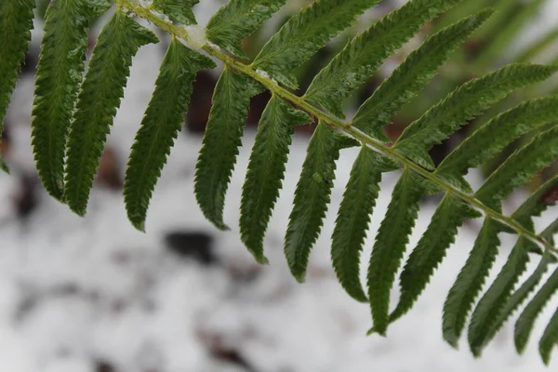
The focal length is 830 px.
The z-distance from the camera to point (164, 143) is 7.9 inches.
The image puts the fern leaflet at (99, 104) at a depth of 7.7 inches.
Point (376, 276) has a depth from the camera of 8.8 inches.
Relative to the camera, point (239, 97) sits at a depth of 7.9 inches.
